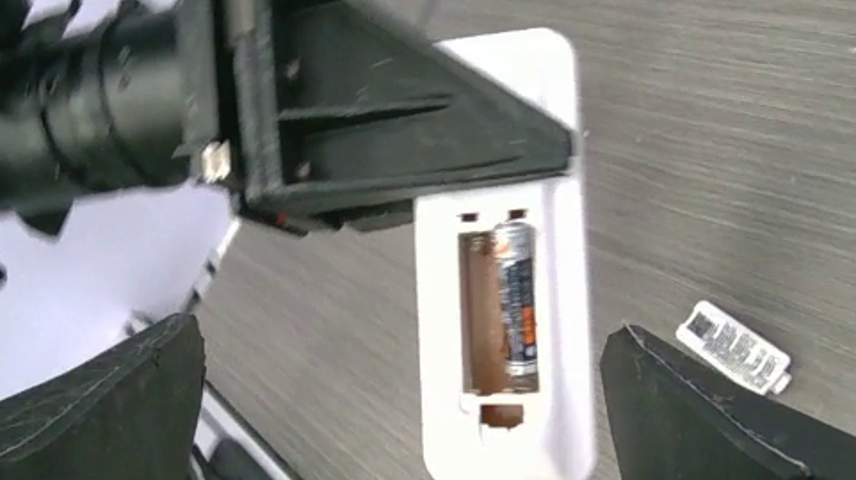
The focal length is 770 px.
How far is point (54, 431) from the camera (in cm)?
9.0
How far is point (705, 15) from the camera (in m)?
0.449
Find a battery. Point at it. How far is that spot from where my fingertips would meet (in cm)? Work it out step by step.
Where the fingertips would meet: at (401, 342), depth: about 14.9 cm
Battery: at (515, 233), depth: about 21.3 cm
Ahead = object depth - fingertip depth = 21.3 - 14.9 = 6.4 cm
Right of the fingertips: about 3.0 cm
Down from the fingertips: about -2.3 cm
Straight-line distance = sqrt(ahead^2 + right^2 + down^2) = sqrt(6.4^2 + 3.0^2 + (-2.3)^2) = 7.4 cm
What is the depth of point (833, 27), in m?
0.396
